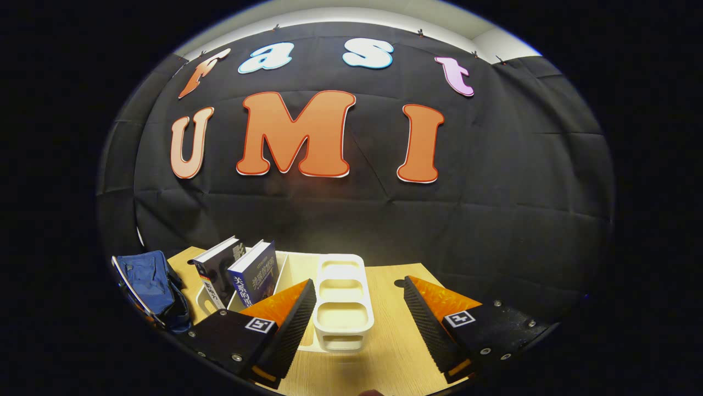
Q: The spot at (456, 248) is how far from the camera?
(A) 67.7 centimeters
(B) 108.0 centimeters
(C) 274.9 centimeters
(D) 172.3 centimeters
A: (A)
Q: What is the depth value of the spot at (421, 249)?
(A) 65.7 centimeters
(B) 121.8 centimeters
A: (A)
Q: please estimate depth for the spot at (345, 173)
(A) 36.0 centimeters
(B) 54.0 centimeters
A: (B)
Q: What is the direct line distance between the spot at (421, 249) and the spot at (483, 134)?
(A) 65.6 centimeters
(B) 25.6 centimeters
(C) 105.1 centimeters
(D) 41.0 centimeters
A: (A)
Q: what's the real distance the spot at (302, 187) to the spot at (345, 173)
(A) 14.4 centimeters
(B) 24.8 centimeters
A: (A)
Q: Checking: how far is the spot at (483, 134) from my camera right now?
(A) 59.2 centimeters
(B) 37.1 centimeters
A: (A)
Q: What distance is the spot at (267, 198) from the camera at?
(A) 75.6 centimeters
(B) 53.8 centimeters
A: (B)
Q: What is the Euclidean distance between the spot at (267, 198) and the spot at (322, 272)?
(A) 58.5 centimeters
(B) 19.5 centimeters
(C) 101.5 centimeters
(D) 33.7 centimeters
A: (D)
